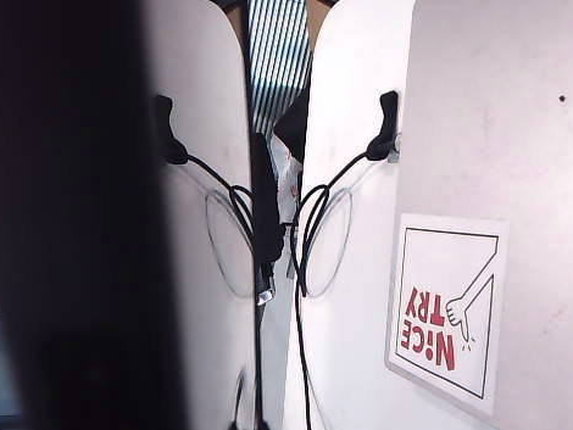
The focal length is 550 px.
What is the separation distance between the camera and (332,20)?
507 mm

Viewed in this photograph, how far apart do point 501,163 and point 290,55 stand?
1962 mm

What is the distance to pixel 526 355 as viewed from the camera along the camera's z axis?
23.7 cm

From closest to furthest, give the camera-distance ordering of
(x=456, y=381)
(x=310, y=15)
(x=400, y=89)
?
1. (x=456, y=381)
2. (x=400, y=89)
3. (x=310, y=15)

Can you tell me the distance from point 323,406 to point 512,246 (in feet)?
0.875

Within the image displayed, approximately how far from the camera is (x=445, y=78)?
305mm

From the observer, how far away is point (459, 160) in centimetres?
28.8

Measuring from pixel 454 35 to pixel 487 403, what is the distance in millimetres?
188

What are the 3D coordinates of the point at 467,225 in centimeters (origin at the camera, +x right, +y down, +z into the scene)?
(9.1, 0.6, 27.9)

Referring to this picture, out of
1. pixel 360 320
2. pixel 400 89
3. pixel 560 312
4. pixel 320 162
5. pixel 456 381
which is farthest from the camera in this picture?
pixel 320 162

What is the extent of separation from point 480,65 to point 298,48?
1936 mm

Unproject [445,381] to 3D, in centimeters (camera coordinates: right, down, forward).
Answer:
(8.3, 8.7, 28.7)

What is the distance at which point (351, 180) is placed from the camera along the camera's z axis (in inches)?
17.69

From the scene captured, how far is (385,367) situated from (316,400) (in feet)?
0.393

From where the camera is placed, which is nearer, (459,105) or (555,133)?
(555,133)

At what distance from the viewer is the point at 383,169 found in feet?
1.325

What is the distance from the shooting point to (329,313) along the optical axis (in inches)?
18.24

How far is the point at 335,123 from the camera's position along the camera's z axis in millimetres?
483

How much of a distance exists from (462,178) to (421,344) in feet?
0.312

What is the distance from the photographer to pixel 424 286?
1.013 ft

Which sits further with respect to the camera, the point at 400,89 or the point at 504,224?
the point at 400,89

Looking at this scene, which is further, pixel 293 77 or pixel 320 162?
pixel 293 77

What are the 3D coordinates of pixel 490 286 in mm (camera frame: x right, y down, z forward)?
(96, 34, 260)
